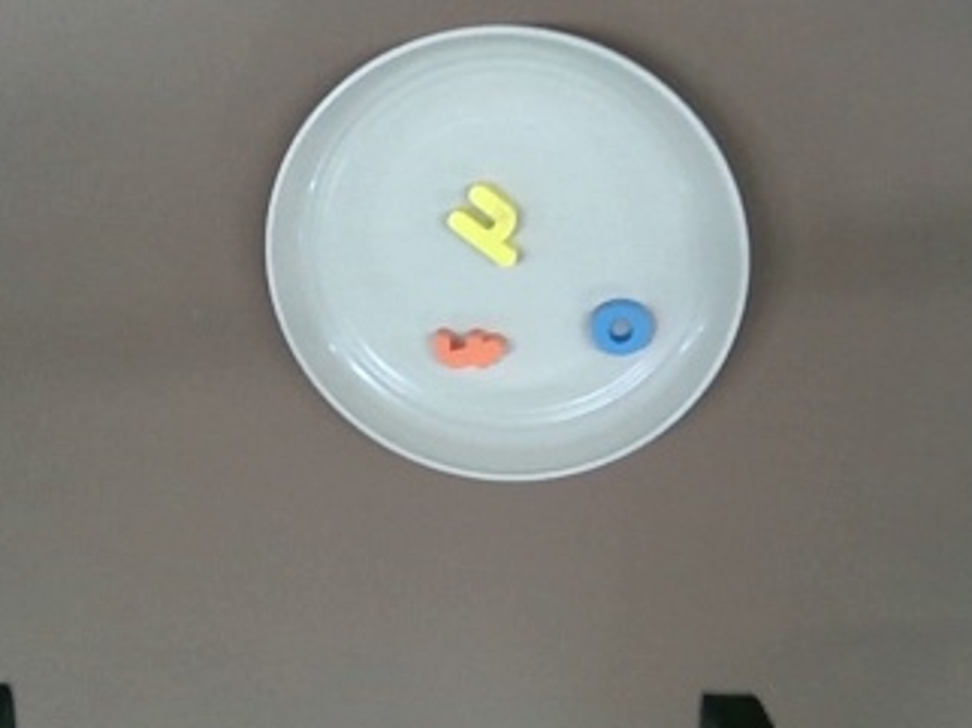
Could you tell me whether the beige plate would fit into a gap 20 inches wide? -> Yes.
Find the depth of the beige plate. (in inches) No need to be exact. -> About 21 inches.
